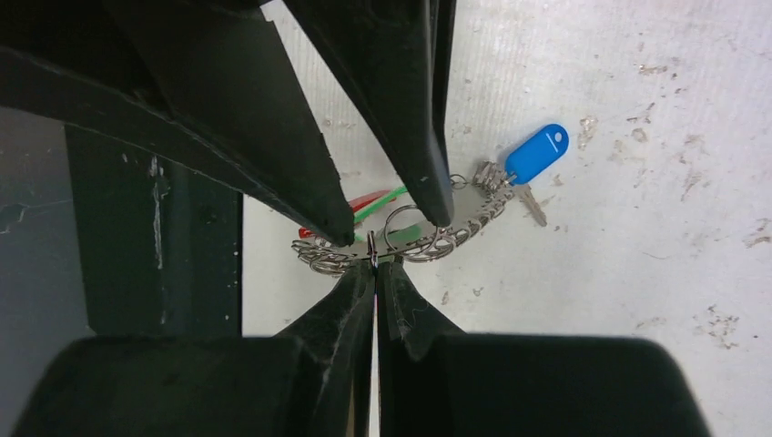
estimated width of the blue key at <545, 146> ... 2.2 centimetres
